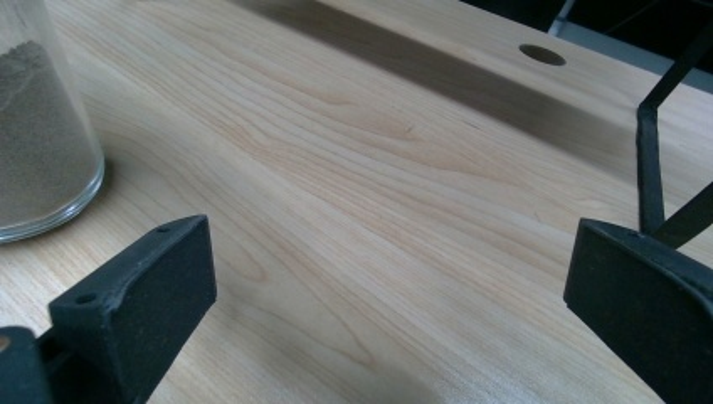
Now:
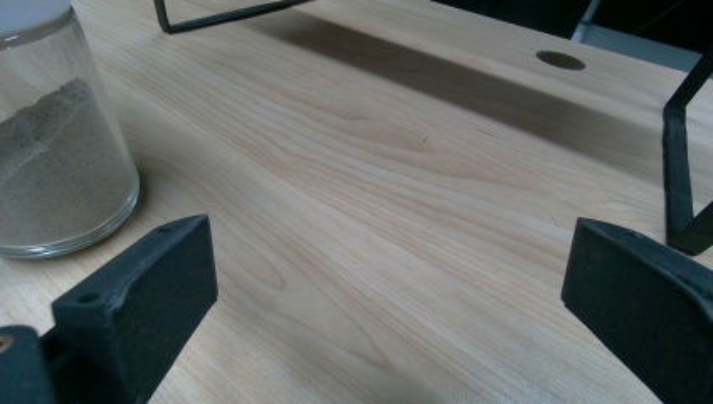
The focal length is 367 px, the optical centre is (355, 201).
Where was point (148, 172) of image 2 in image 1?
[114, 151]
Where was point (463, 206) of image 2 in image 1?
[448, 199]
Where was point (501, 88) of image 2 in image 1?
[486, 79]
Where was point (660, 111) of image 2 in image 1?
[633, 111]
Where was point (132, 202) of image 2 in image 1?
[95, 185]
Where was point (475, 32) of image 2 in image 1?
[460, 21]
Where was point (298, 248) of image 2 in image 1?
[279, 238]
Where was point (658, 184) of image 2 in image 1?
[632, 183]
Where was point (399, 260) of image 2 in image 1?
[384, 253]
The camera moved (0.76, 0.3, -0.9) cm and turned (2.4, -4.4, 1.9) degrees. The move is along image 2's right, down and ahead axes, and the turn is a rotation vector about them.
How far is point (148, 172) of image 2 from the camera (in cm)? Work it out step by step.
In image 1: (114, 151)
Lens distortion: small
Corrected for the turn = (114, 151) rotated by (-2.4, 4.4, -1.9) degrees = (152, 176)
Disparity in x = 152 - 148 = 4 px, too small to triangulate
Depth ≈ 24.4 cm
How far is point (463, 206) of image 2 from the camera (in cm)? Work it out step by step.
In image 1: (448, 199)
Lens distortion: small
Corrected for the turn = (448, 199) rotated by (-2.4, 4.4, -1.9) degrees = (479, 211)
Disparity in x = 479 - 463 = 16 px
Pixels from centre = 479 - 355 = 124 px
Depth = (focal length * move right - pixels from centre * move ahead) / disparity = (367 * 0.76 - 124 * (-0.9)) / 16 = (278.92 - (-111.6)) / 16 = 390.52 / 16 = 24.4 cm
